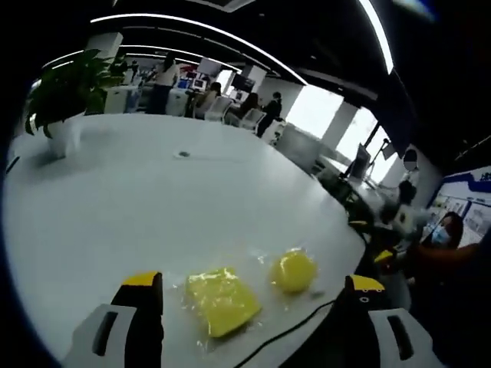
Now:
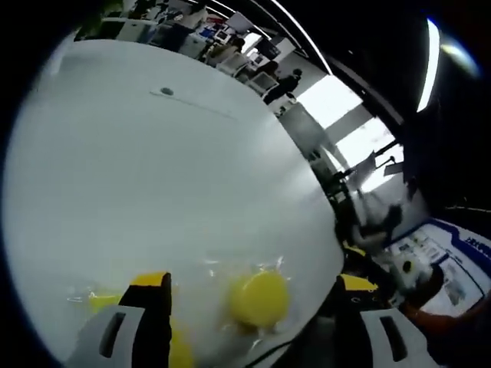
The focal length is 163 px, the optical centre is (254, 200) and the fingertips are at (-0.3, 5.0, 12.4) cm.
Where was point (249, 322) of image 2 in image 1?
[289, 289]
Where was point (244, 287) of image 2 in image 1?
[281, 265]
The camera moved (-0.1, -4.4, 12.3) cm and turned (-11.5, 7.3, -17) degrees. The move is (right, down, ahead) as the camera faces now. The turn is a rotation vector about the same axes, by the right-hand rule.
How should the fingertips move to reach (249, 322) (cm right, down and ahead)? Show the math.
Same point in image 1: (289, 289)
Lens distortion: too large to triangulate
Depth by eye ≈ 14.4 cm
Right of the camera ≈ -0.5 cm
Down from the camera ≈ 13.5 cm
From the fingertips = (right, down, depth) - fingertips = (-0.5, 13.5, 14.4) - (-0.3, 5.0, 12.4) = (-0.2, 8.5, 2.0) cm
Between the fingers? no
